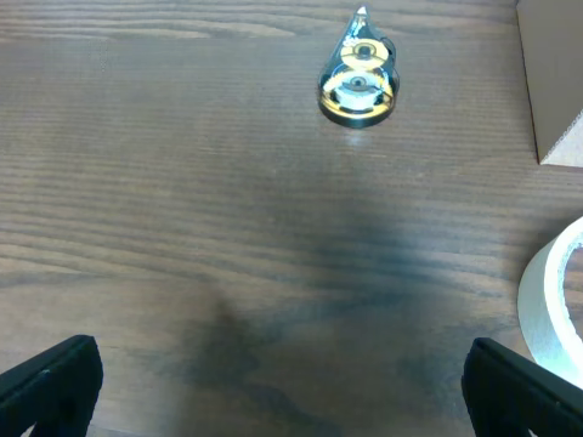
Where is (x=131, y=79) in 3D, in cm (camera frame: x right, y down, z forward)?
(-10.8, -9.4, 26.2)

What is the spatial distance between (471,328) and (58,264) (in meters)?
0.20

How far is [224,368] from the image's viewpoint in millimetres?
170

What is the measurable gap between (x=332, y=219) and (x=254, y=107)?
0.297 feet

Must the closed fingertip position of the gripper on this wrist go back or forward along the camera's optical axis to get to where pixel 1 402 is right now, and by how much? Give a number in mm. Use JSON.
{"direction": "back", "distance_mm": 32}

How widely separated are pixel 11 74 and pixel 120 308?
207 millimetres

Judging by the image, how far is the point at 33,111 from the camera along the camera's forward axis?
0.25 metres

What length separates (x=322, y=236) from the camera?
198mm

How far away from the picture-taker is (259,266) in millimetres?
192

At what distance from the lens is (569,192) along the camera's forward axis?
0.20m

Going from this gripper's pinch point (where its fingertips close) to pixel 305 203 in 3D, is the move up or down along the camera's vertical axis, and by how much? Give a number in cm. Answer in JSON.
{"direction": "up", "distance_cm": 4.2}

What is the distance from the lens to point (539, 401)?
70 mm

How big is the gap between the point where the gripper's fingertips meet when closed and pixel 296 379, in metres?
0.08

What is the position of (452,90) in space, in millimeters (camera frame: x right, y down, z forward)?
(96, -77, 238)

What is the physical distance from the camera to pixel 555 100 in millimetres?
203

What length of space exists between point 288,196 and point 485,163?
106mm

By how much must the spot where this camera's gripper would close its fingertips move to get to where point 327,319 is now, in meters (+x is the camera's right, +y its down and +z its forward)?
(0.020, 0.012, 0.083)

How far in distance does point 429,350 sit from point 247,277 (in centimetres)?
8.7

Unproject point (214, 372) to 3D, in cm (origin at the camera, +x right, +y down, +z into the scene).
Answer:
(-3.4, 6.7, 17.0)

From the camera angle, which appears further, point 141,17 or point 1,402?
point 141,17

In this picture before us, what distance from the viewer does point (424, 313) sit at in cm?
17.6

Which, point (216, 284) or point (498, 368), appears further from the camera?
point (216, 284)

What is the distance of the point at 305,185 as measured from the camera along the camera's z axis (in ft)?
0.70

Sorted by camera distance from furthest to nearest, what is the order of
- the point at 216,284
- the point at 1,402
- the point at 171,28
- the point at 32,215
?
1. the point at 171,28
2. the point at 32,215
3. the point at 216,284
4. the point at 1,402

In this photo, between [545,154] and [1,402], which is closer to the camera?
[1,402]

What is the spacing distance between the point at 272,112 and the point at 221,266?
10.2cm

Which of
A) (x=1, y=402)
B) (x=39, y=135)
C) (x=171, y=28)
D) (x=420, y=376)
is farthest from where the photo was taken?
(x=171, y=28)
